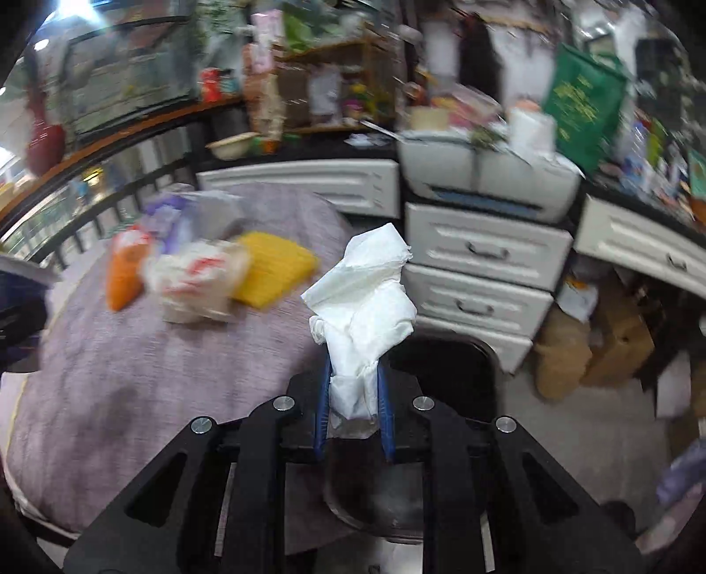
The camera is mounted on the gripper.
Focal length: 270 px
Prompt: Find the depth of the surface at (173, 392).
Response: 0.166m.

Prompt: From where this photo was taken, how far away is the surface at (544, 349)?
Response: 0.722m.

Prompt: Depth of the surface at (257, 432) from the viewer?
Response: 0.063m.

Prompt: Camera distance of the surface at (210, 251)?
Response: 0.237m.

